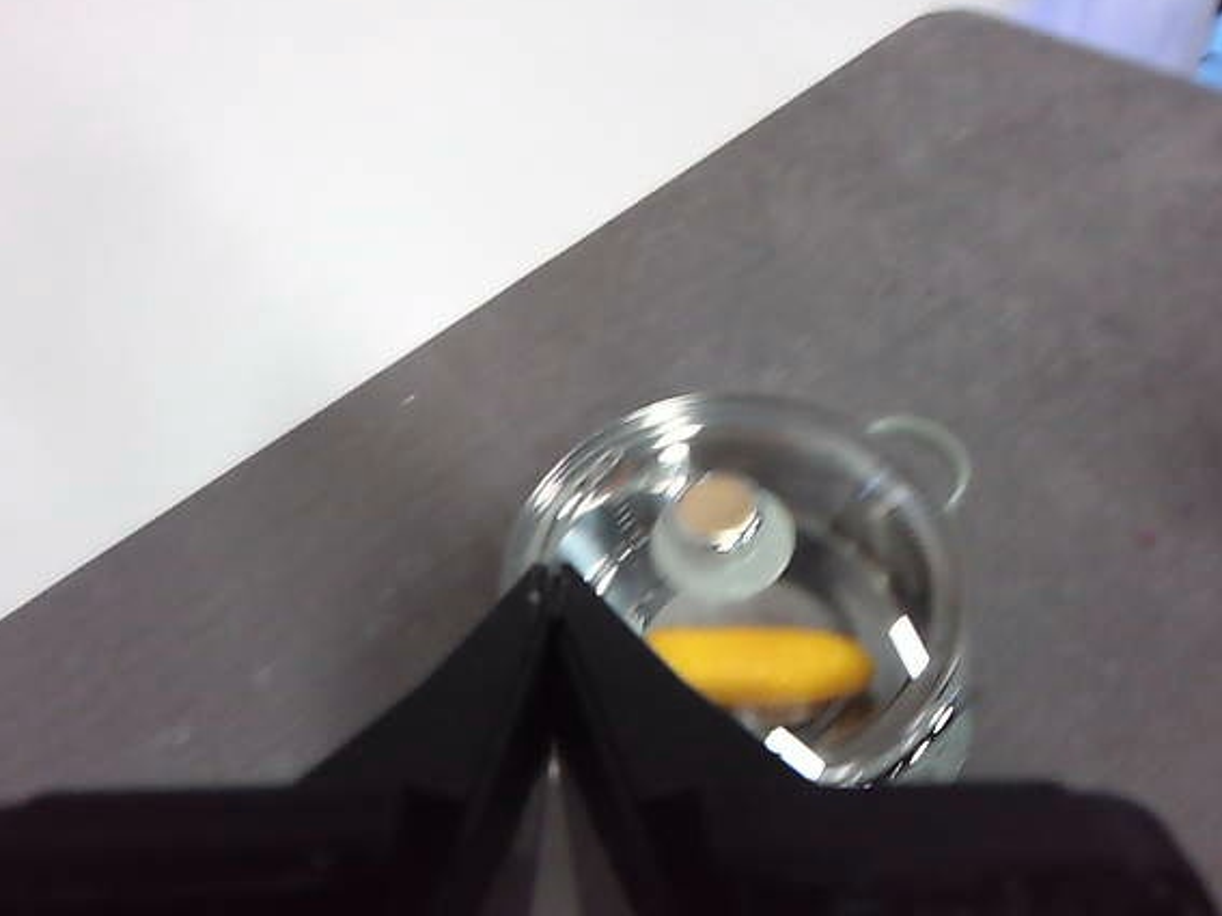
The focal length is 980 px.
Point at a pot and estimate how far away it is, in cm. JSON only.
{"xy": [940, 604], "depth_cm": 49.2}
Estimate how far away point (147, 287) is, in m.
0.707
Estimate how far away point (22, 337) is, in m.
0.672
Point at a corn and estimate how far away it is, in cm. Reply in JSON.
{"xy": [761, 664], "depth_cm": 53.9}
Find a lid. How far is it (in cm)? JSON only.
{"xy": [751, 539], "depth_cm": 47.8}
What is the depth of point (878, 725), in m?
0.455
